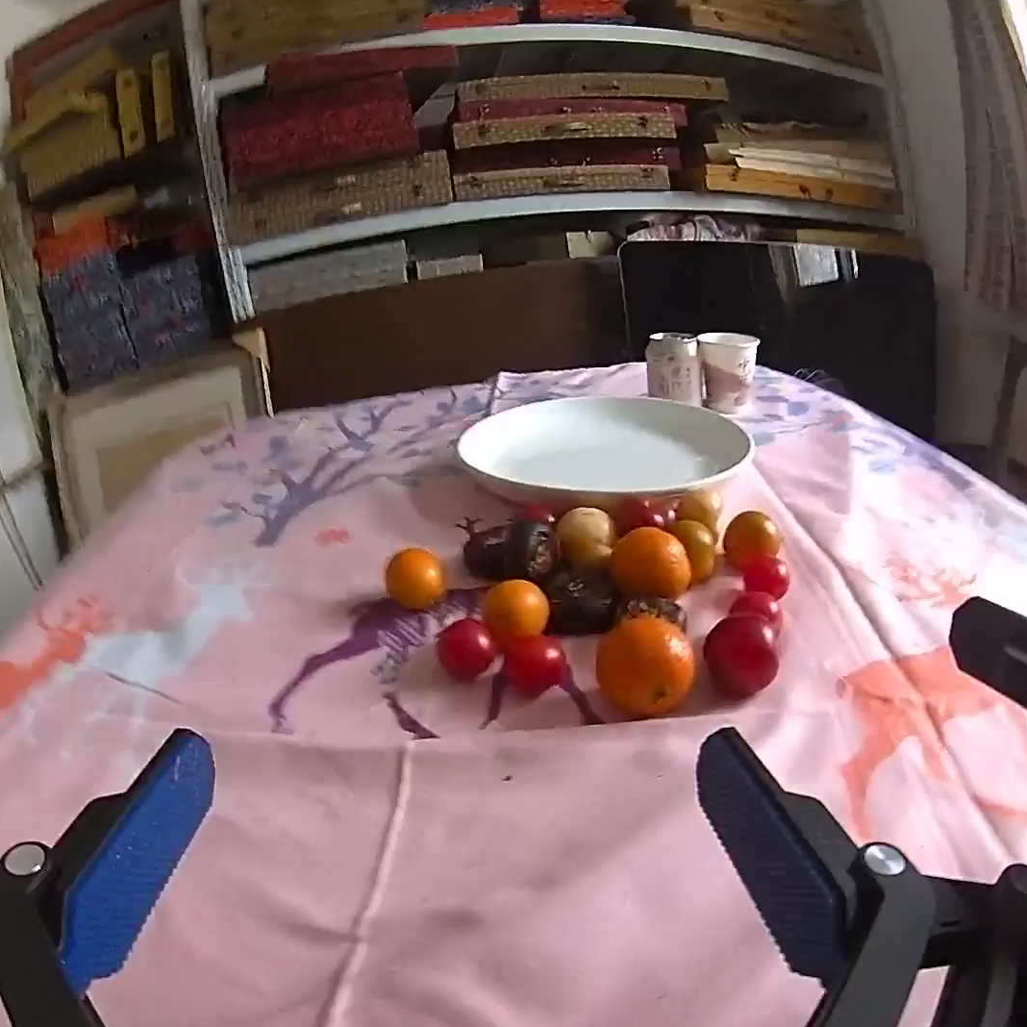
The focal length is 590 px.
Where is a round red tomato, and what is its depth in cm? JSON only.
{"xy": [742, 642], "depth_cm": 25.1}
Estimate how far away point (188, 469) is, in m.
0.69
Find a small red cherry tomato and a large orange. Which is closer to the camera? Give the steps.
Small red cherry tomato: at (535, 660), depth ≈ 28.1 cm
Large orange: at (646, 664), depth ≈ 24.5 cm
Depths: 24.5 < 28.1
Closer to the camera: large orange
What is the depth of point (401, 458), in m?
0.61
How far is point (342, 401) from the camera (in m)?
1.38
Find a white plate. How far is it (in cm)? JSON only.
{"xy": [571, 451], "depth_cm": 54.7}
